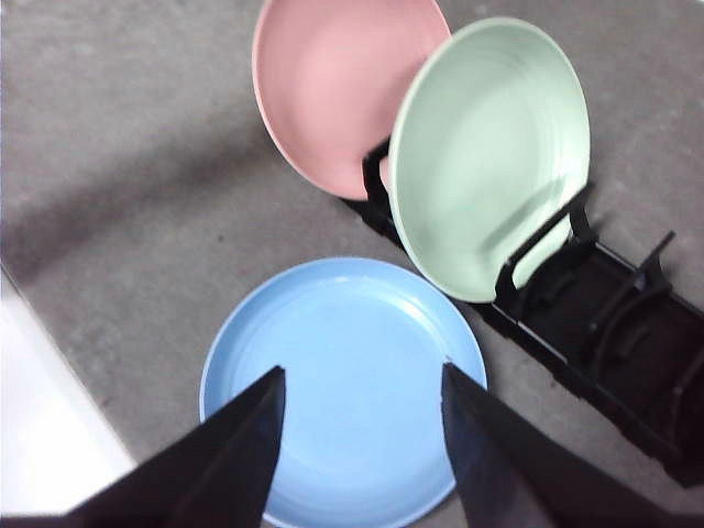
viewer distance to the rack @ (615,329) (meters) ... 0.36
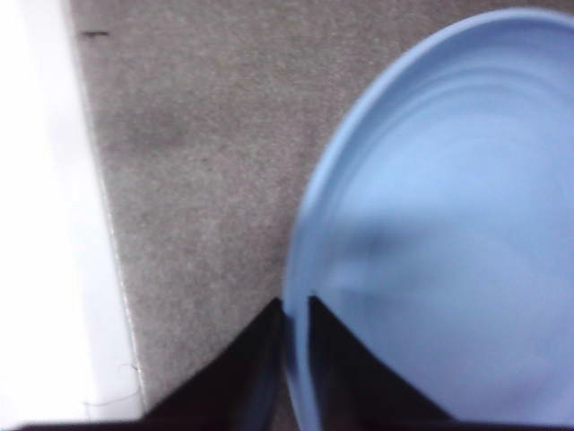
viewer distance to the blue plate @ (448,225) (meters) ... 0.17
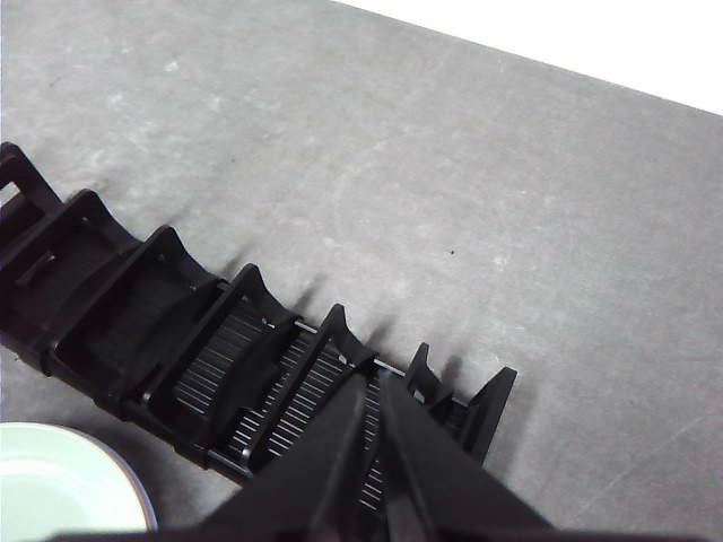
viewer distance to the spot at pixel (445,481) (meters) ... 0.08
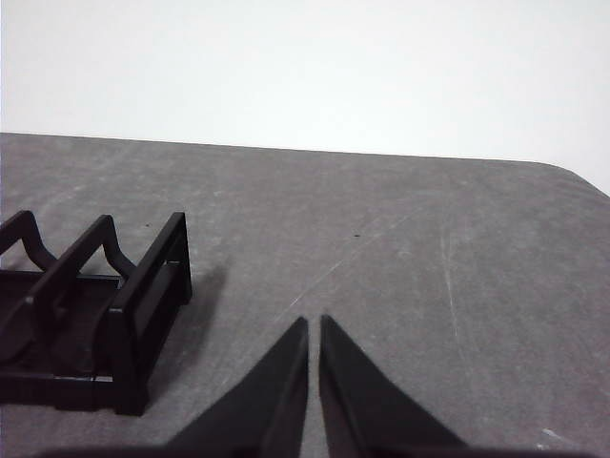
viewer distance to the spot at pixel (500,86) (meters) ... 0.68
